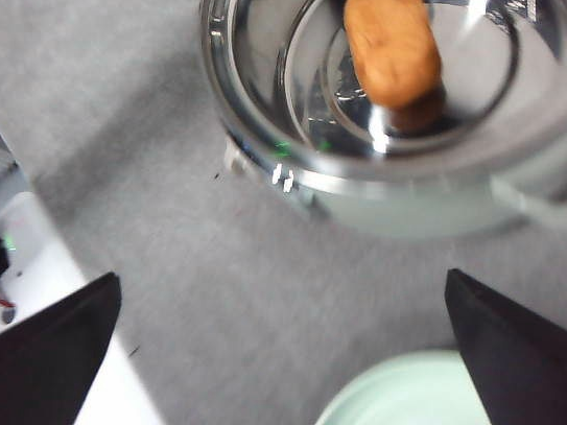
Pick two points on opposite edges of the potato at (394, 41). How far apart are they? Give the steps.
Physical span ≈ 4.8 cm
Endpoints: (352, 54), (430, 32)
Span in the image = √((430 − 352)² + (54 − 32)²) = 81 px
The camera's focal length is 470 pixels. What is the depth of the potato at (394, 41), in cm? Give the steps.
Distance from the camera = focal length × physical span ÷ span in the image = 470 × 4.8 ÷ 81 = 27.9 cm
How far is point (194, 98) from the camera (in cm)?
45.2
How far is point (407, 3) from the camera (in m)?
0.286
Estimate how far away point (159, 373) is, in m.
0.380
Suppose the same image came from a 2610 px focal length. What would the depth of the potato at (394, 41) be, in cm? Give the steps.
Distance from the camera = focal length × physical span ÷ span in the image = 2610 × 4.8 ÷ 81 = 154.7 cm
